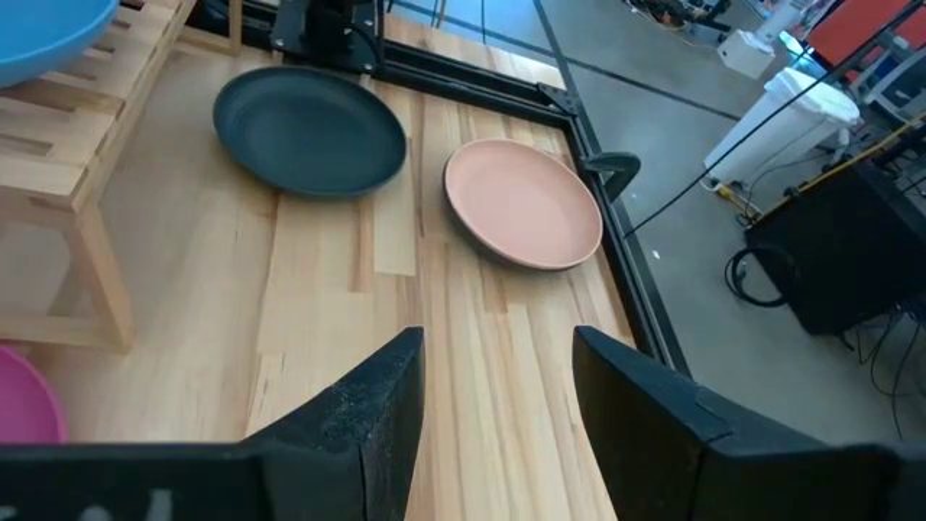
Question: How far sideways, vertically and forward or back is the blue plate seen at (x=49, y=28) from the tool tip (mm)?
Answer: left by 218 / up by 85 / forward by 166

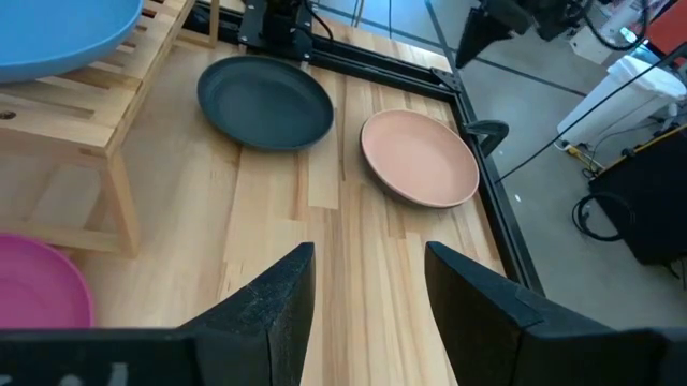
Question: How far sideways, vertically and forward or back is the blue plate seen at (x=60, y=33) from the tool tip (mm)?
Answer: left by 210 / up by 77 / forward by 173

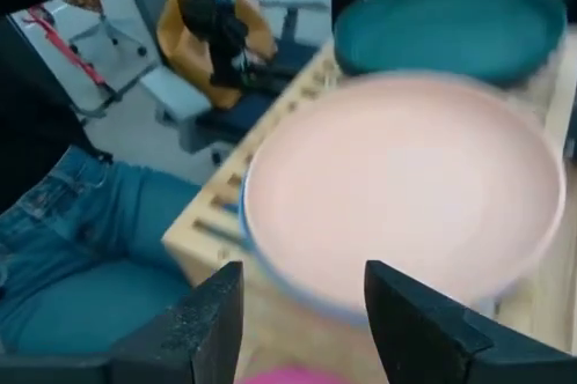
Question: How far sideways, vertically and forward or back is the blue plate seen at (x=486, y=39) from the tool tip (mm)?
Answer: right by 190 / up by 84 / forward by 290

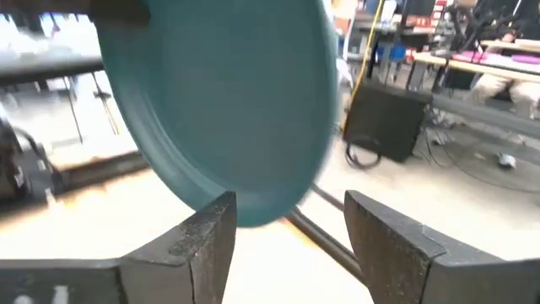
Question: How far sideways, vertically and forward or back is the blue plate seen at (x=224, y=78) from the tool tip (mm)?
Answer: left by 38 / up by 40 / forward by 80

